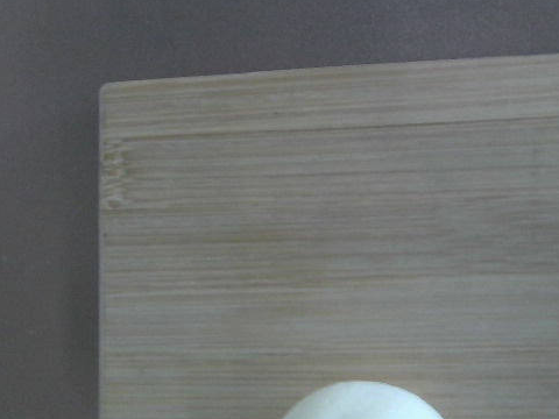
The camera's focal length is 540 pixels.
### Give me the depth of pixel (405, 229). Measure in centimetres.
16.0

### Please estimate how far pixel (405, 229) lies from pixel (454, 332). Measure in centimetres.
3.3

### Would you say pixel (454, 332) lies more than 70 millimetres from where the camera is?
Yes

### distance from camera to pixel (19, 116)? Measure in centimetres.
19.9

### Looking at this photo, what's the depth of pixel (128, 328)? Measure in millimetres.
170

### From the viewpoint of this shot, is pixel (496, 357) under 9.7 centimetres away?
No

